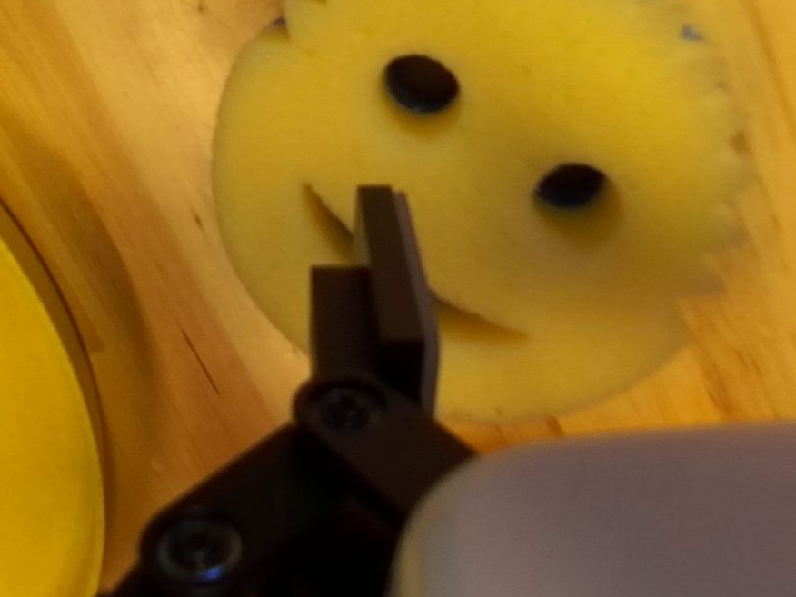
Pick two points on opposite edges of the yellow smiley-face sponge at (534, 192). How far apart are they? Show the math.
Actual span ≈ 9.5 cm
Edge pixels: (272, 24), (694, 295)
Span in the image = √((694 - 272)² + (295 - 24)²) = 502 px
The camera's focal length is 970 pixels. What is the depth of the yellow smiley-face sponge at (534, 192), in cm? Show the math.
Distance from the camera = focal length · actual span / span in the image = 970 · 9.5 / 502 = 18.4 cm
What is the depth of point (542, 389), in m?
0.199
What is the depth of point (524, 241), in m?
0.187
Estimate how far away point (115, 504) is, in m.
0.285
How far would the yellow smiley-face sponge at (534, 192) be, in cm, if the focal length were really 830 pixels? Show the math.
Distance from the camera = focal length · actual span / span in the image = 830 · 9.5 / 502 = 15.7 cm
